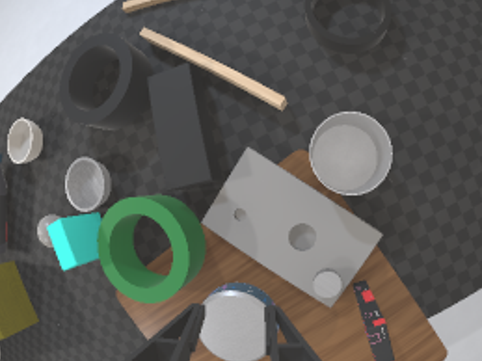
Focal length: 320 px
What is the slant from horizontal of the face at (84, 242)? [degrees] around 90°
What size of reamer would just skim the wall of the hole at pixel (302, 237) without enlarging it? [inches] around 1.1 in
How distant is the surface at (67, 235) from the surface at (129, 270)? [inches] around 3.1 in
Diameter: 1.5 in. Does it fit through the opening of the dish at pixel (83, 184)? yep
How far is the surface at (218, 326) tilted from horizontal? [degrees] around 0°
